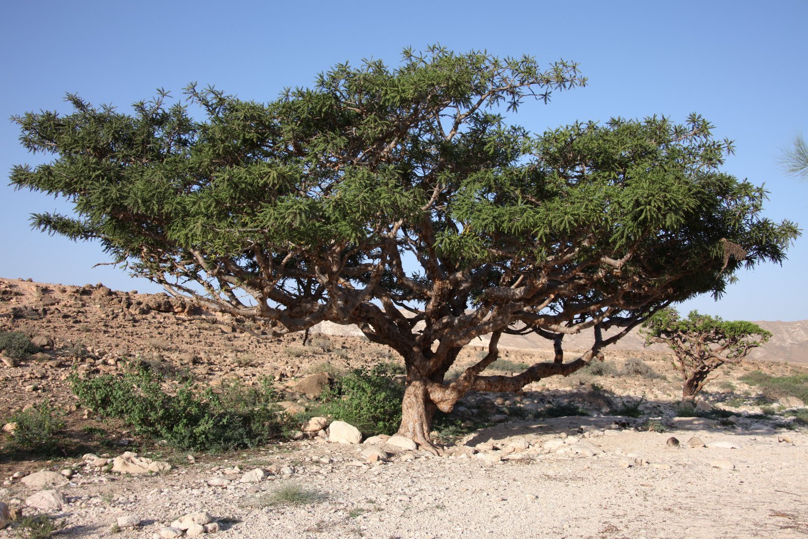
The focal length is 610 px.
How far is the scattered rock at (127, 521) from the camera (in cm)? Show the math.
Opposite edges: (116, 522), (140, 519)
Physical size ≈ 23.3 cm
Size in pixels = √((140 − 116)² + (522 − 519)²) = 24 px
Distance = focal length × physical size / size in pixels = 610 × 23.3 / 24 = 592.2 cm
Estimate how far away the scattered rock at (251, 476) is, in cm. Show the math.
Opposite edges: (239, 481), (265, 472)
Physical size ≈ 36.7 cm
Size in pixels = √((265 − 239)² + (481 − 472)²) = 28 px
Distance = focal length × physical size / size in pixels = 610 × 36.7 / 28 = 799.5 cm
